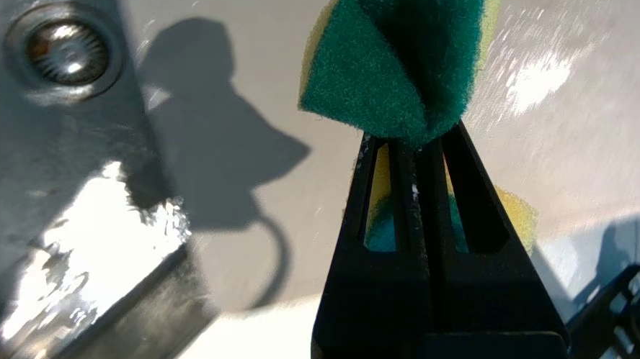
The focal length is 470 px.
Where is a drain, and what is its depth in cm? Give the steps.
Location: (61, 43)
Opposite edges: (43, 5), (86, 97)
Size in pixels = √((86 − 43)² + (97 − 5)²) = 102 px
Real size ≈ 11.9 cm
Distance from the camera = focal length × real size / size in pixels = 470 × 11.9 / 102 = 54.8 cm
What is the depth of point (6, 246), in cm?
49.9
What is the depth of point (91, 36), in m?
0.580
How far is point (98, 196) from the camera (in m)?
0.549
